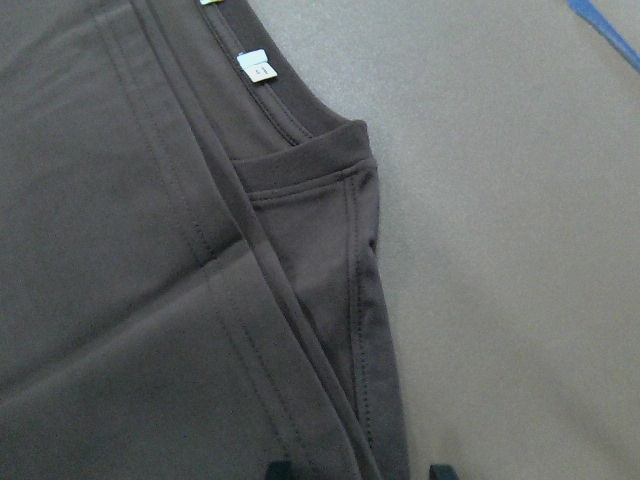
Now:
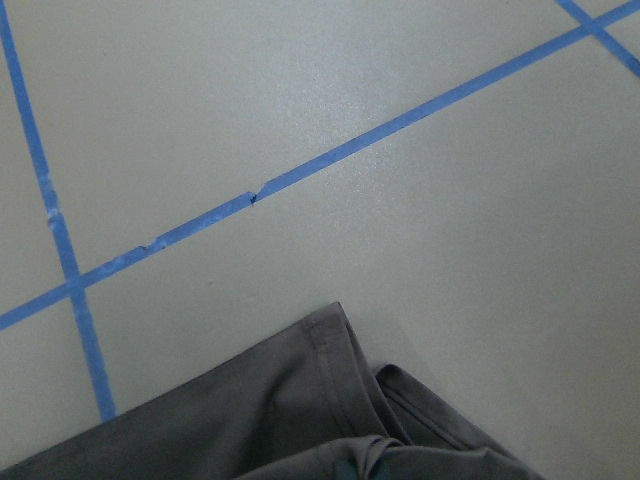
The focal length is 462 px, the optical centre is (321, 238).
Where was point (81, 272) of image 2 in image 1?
out of view
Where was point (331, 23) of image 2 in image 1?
out of view
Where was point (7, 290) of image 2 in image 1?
out of view
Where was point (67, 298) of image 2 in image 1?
out of view
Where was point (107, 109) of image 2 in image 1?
out of view
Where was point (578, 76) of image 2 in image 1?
out of view
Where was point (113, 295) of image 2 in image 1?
out of view
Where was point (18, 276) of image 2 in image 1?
out of view
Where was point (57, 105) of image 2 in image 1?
out of view
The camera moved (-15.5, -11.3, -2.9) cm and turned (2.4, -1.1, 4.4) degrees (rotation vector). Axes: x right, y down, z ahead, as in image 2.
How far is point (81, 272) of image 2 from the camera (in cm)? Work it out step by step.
In image 1: out of view, so can't triangulate
Depth by eye ~ 29.9 cm
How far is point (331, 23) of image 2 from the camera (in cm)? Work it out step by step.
In image 1: out of view, so can't triangulate
Depth by eye ~ 36.0 cm
